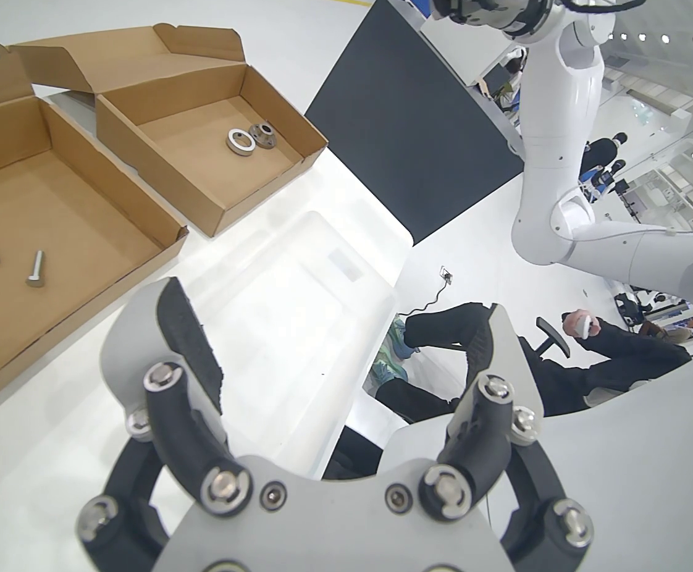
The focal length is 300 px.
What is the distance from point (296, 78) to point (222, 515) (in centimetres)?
280.1

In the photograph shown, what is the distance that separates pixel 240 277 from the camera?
0.424 metres

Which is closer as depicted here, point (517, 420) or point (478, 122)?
point (517, 420)

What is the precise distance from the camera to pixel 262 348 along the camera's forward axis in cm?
39.6

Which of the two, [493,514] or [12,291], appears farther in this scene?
[493,514]

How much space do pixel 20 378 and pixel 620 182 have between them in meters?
7.613

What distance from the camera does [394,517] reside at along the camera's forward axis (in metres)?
0.052

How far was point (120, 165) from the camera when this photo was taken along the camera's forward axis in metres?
0.317

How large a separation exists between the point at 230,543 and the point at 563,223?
584mm

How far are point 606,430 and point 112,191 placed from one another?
0.629 metres

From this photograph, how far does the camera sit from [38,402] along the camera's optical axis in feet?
0.789

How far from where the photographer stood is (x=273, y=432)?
35.8 centimetres

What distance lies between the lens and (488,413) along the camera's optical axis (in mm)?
81

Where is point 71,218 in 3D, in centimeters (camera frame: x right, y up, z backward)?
(-32.2, 7.9, -32.0)

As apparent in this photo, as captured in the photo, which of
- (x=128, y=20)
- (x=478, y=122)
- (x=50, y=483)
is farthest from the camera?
(x=128, y=20)

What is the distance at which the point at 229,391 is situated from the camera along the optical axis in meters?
0.348

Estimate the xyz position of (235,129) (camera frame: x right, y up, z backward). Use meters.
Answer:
(-0.210, 0.295, -0.544)

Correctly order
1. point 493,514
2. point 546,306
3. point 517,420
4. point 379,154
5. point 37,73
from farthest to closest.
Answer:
point 546,306 > point 379,154 > point 37,73 > point 493,514 > point 517,420

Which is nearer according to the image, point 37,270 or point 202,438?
point 202,438

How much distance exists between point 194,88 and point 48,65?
198 mm

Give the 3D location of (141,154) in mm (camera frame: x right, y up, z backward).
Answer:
(-265, 170, -364)

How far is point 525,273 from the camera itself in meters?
3.571

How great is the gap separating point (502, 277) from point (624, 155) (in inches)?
185.17
